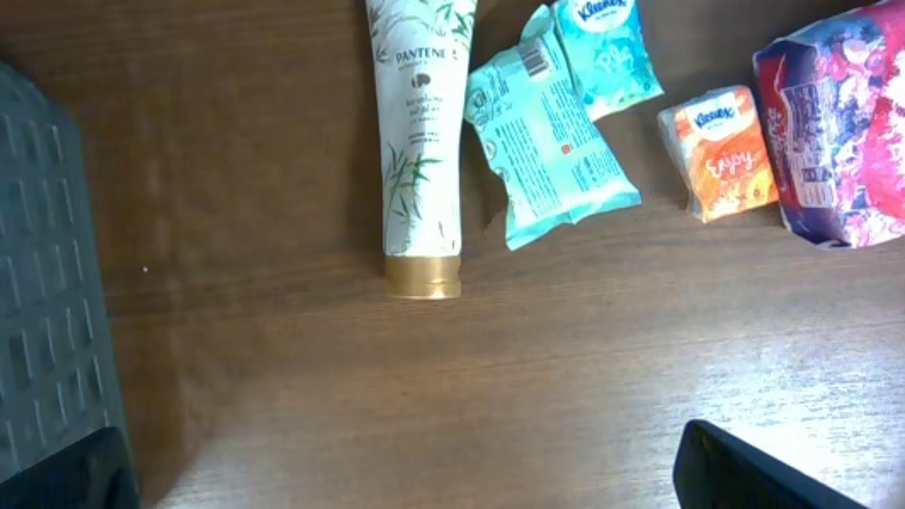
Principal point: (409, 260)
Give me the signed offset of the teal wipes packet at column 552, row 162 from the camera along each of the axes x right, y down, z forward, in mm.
85, -58, 328
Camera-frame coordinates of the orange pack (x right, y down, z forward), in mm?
186, -81, 337
